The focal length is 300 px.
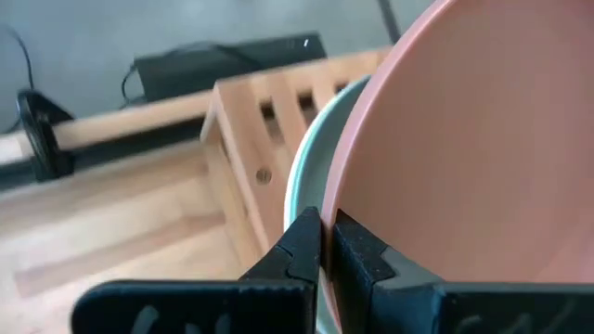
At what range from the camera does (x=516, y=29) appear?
108 millimetres

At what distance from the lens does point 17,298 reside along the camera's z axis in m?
0.252

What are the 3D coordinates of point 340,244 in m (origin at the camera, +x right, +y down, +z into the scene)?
(0.011, 0.021, 0.082)

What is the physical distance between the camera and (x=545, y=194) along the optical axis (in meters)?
0.138

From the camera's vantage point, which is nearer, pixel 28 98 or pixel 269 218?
pixel 269 218

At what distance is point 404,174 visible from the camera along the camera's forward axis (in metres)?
0.113

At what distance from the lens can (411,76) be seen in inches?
3.96

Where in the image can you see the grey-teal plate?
(311, 159)

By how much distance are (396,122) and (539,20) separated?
6.7cm

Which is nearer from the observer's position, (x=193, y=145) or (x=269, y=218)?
(x=269, y=218)

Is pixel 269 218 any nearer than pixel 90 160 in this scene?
Yes

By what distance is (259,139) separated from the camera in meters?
0.167

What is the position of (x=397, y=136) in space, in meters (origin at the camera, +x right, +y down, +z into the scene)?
(0.035, -0.012, 0.107)

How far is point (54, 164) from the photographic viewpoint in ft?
0.809

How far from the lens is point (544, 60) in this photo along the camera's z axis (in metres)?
0.117

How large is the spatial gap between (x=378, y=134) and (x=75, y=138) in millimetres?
277

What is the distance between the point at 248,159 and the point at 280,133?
0.025 meters

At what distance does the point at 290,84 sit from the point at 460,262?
5.00 inches
